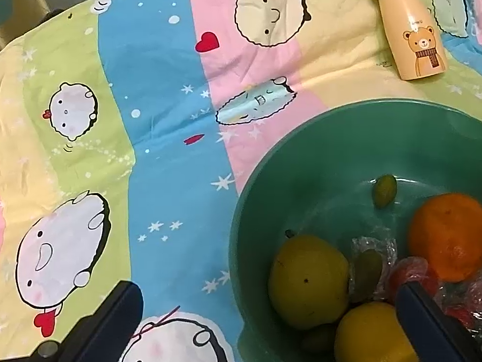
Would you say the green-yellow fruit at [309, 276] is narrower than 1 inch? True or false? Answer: False
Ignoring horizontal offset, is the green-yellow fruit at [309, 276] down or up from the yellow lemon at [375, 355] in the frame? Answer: up
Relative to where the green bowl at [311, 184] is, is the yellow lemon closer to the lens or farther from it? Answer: closer
